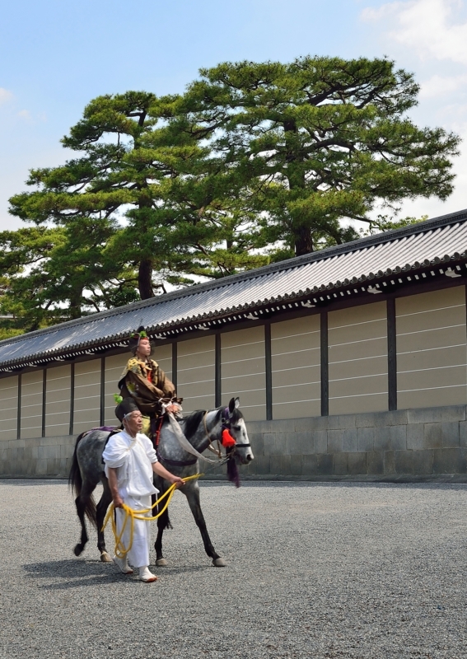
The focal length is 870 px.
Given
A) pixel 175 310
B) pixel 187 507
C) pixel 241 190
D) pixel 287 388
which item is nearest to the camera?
pixel 187 507

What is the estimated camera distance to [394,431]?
50.6ft

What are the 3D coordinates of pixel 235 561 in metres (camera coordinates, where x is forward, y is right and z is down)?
(7.38, 0.02, 1.97)

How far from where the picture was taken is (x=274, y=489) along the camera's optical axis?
13773 millimetres

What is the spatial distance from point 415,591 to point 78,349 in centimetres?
1737

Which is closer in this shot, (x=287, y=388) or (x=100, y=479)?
(x=100, y=479)

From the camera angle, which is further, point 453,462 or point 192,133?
point 192,133

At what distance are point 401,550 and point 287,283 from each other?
11810 millimetres

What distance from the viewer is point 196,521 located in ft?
24.4

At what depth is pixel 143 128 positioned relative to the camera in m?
36.2

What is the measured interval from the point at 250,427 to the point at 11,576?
11.3 m

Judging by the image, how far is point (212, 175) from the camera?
28.0 metres

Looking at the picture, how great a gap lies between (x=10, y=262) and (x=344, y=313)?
24179 mm

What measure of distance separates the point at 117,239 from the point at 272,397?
46.9 ft

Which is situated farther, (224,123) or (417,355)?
(224,123)

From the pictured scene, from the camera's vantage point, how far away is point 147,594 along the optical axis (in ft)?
20.3

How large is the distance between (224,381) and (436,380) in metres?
5.65

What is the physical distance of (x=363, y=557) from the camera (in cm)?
714

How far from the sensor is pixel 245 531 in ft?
29.9

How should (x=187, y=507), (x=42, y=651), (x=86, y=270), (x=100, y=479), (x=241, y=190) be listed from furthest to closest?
1. (x=86, y=270)
2. (x=241, y=190)
3. (x=187, y=507)
4. (x=100, y=479)
5. (x=42, y=651)

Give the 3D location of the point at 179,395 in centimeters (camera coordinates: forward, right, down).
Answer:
(2039, -126, 156)

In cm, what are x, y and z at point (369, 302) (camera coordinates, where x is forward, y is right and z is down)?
(1633, 256, -50)

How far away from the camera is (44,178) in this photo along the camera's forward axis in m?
35.9
